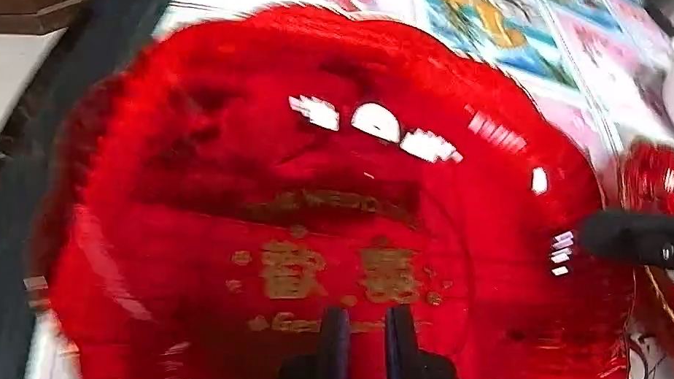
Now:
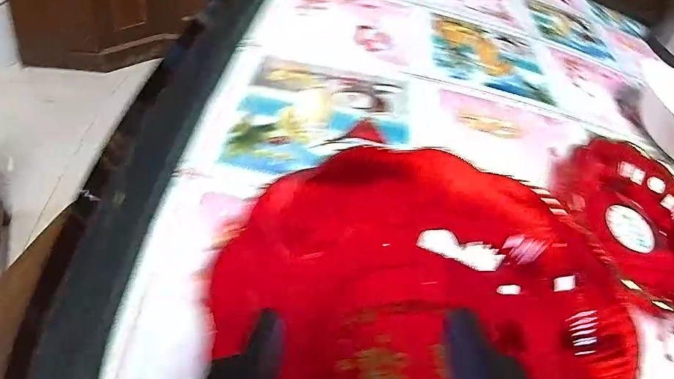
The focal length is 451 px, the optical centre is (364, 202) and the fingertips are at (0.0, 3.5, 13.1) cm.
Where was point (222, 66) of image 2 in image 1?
[157, 17]
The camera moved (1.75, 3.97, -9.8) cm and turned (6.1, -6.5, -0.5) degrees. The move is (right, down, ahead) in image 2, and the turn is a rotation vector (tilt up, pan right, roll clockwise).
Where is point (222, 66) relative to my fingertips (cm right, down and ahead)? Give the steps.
Match in image 1: (157, 17)
Lens distortion: too large to triangulate
Depth by eye ≈ 33.0 cm
Right of the camera ≈ -11.1 cm
Down from the camera ≈ -10.6 cm
From the fingertips = (right, down, depth) - fingertips = (-11.1, -10.6, 33.0) - (0.0, 3.5, 13.1) = (-11.1, -14.1, 19.9) cm
Between the fingers? no
